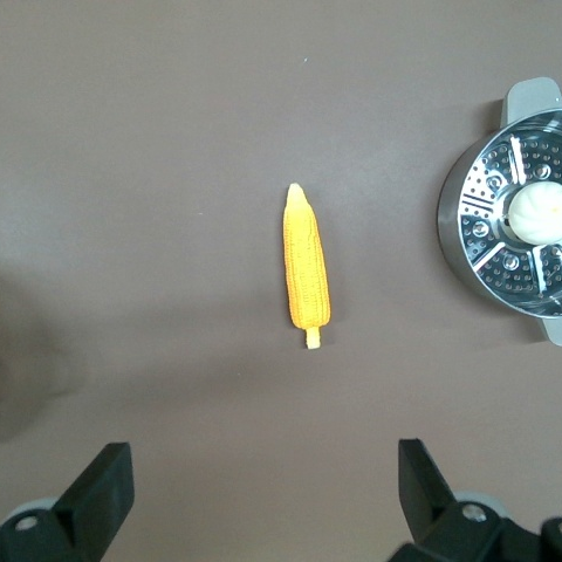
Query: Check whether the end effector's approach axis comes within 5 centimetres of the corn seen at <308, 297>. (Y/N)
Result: Y
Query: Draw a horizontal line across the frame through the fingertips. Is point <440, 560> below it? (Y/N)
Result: Y
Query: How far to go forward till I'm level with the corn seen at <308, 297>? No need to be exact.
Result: 16 inches
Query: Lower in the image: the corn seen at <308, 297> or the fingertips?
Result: the fingertips
